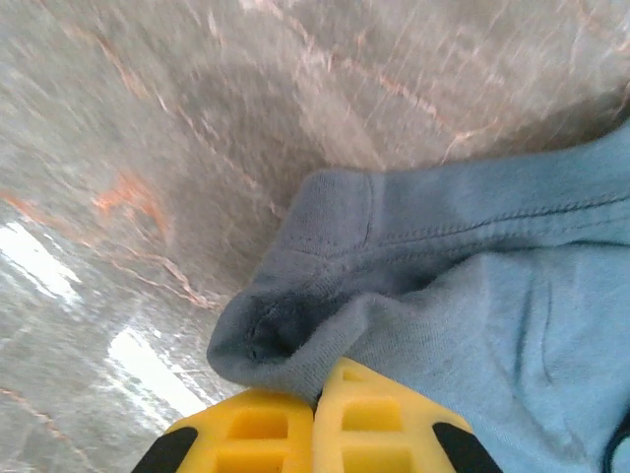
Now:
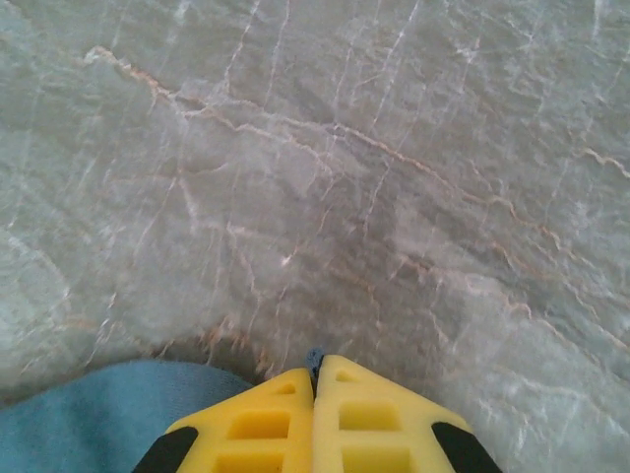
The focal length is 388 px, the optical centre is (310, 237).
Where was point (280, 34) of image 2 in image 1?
out of view
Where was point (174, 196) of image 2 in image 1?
out of view
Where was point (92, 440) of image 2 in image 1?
out of view
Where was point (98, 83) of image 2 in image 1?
out of view
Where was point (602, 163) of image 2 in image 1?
out of view
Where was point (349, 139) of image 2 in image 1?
out of view
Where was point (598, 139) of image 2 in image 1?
out of view
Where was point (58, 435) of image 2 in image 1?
out of view
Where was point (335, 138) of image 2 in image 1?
out of view
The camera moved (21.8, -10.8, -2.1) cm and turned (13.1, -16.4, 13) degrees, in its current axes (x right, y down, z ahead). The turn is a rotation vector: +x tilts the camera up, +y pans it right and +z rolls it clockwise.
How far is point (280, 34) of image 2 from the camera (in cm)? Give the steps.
Same point in image 1: out of view, so can't triangulate
Estimated depth ≈ 9.7 cm
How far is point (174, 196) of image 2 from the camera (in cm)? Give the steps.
Same point in image 1: out of view, so can't triangulate
Estimated depth ≈ 10.1 cm
